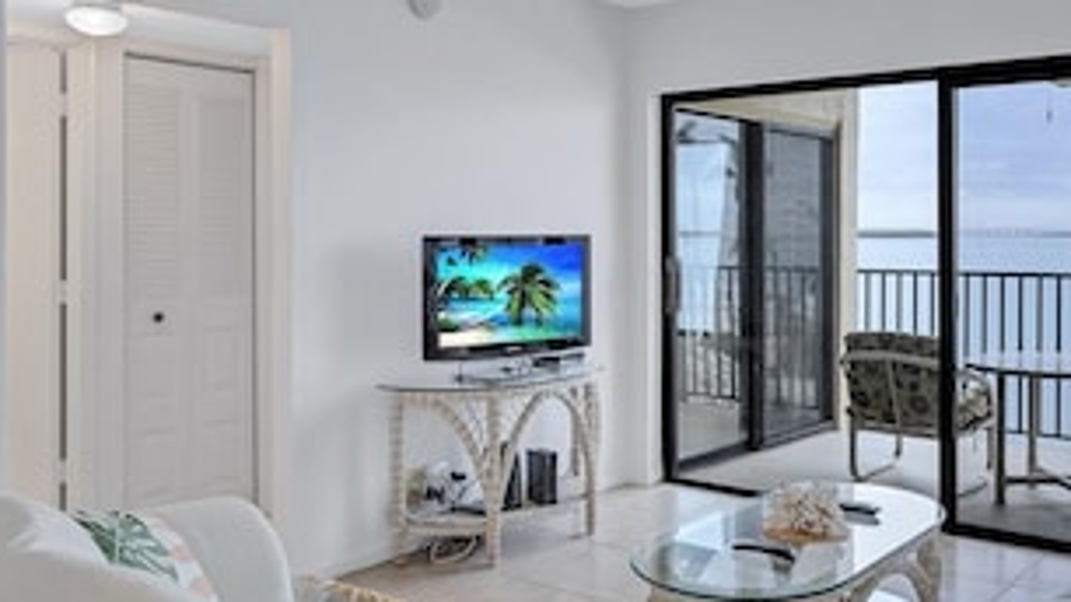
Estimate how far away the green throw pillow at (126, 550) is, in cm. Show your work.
Opposite edges: (73, 515), (179, 579)
Physical span ≈ 17.0 cm
Span in the image = √((179 − 73)² + (579 − 515)²) = 124 px
Focal length ≈ 1030 px
Depth = focal length × physical span / span in the image = 1030 × 17.0 / 124 = 141.2 cm
